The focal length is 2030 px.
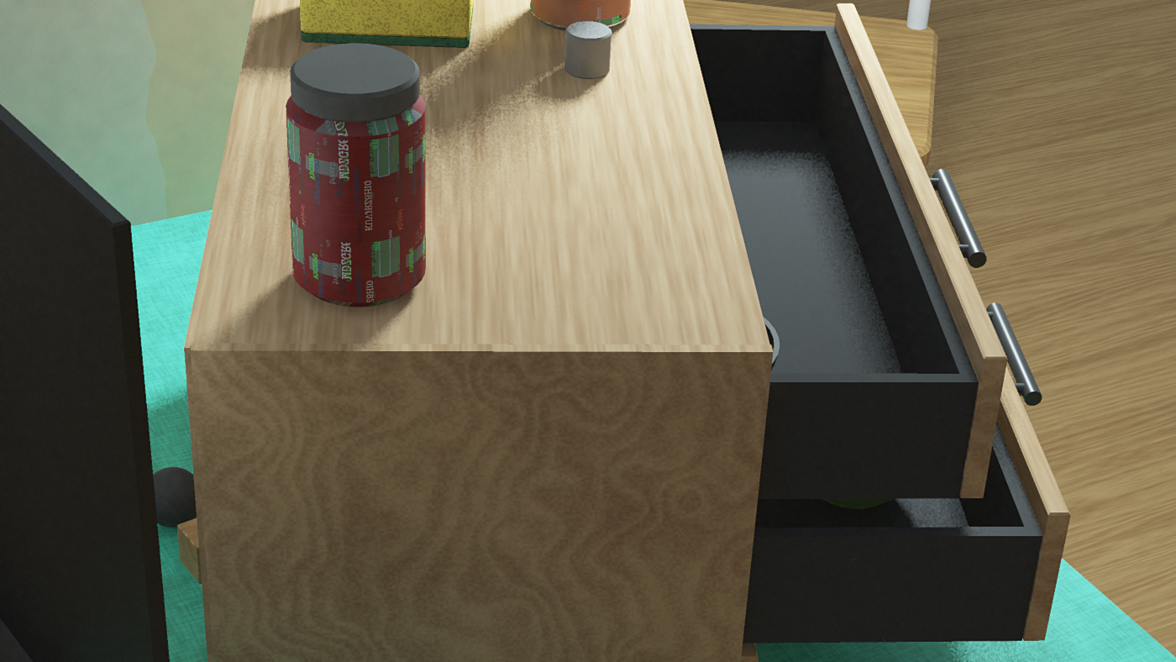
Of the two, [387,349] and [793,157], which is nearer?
[387,349]

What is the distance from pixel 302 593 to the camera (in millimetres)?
1054

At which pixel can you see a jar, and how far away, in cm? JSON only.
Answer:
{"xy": [357, 174], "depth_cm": 96.8}

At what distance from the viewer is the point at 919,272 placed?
111.8 cm

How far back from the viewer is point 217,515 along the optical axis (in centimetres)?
102.5

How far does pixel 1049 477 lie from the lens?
1.10 meters

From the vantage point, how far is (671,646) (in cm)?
108.8

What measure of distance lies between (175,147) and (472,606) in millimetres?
724

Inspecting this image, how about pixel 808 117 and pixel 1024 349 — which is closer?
pixel 808 117

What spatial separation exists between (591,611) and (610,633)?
0.060 ft

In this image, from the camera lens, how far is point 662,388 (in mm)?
1000

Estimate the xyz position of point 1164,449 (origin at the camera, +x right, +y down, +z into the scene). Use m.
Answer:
(0.774, 0.158, 2.726)

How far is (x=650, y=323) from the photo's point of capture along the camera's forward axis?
101.1 centimetres

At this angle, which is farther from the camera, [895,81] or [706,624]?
[895,81]

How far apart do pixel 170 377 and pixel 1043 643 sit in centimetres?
65.1

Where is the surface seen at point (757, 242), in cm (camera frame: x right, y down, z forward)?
(10.7, -5.6, 128.1)

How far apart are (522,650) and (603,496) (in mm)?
109

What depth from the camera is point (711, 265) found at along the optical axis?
3.491 feet
